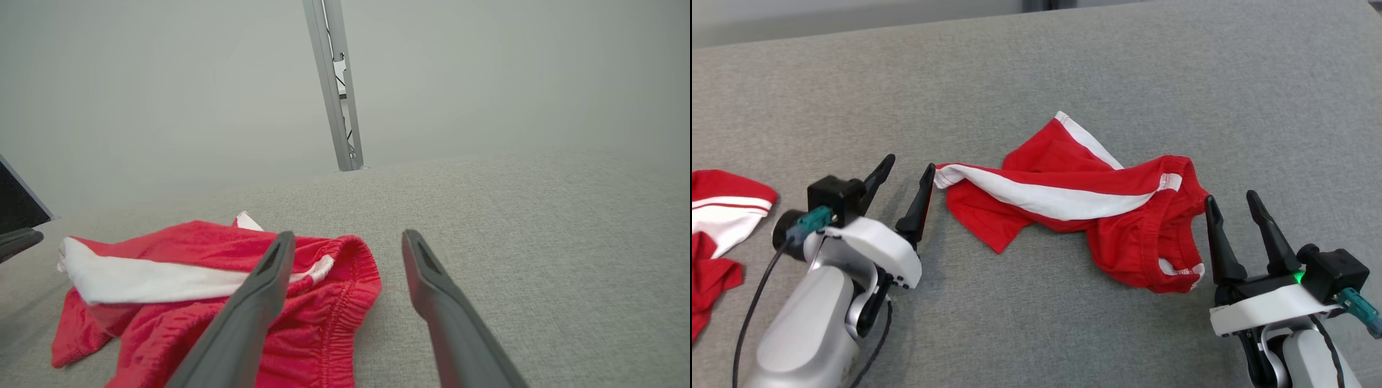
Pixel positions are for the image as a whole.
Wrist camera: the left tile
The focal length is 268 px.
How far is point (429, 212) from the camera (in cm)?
26.7
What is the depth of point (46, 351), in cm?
20.0
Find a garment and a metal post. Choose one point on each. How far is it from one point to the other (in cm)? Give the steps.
Garment: at (189, 279), depth ≈ 15.4 cm
Metal post: at (334, 85), depth ≈ 60.0 cm
Difference in the image plane ≈ 33.4 cm
Depth difference = 60.0 - 15.4 = 44.6 cm
Straight-line distance = √(difference in the image plane² + depth difference²) = √(33.4² + 44.6²) = 55.7 cm
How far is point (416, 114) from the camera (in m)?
0.623
